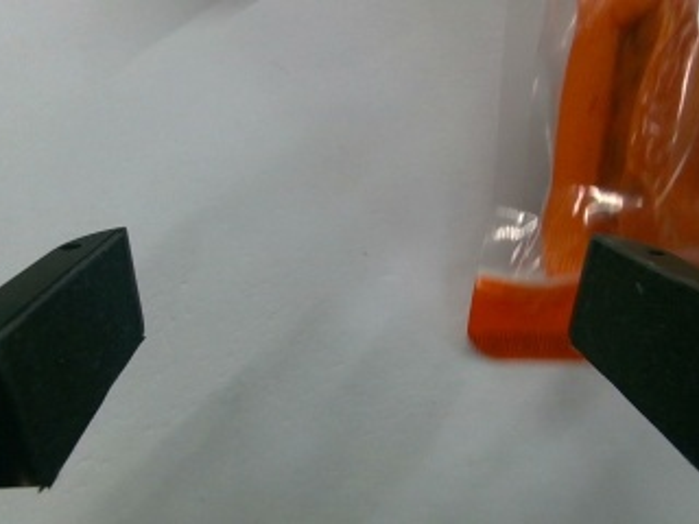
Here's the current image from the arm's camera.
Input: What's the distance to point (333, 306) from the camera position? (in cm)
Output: Maybe 13.7 cm.
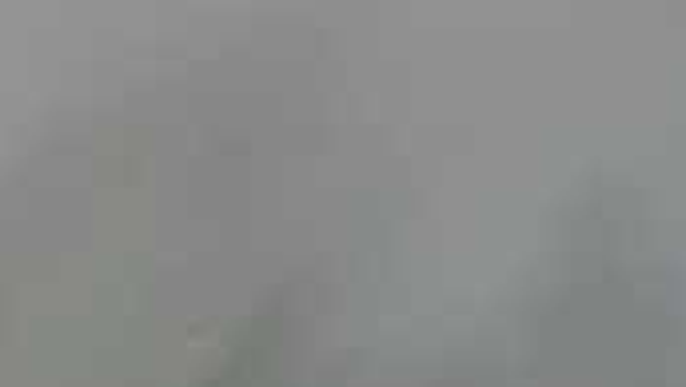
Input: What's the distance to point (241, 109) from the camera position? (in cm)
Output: Maybe 15.9 cm.
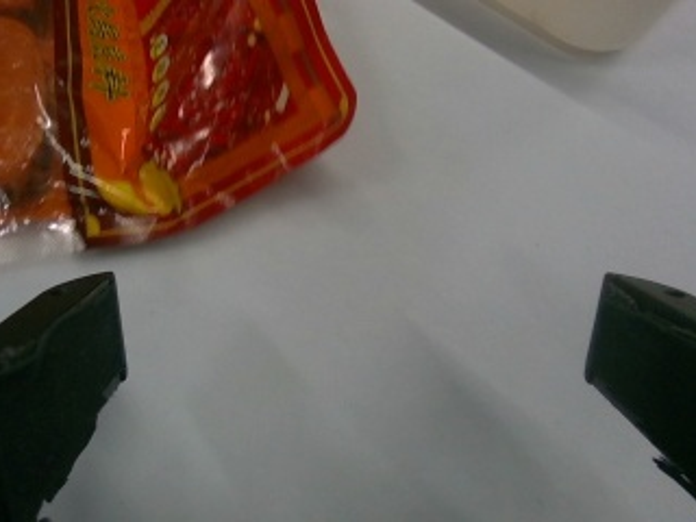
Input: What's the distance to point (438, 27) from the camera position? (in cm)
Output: Maybe 19.3 cm.
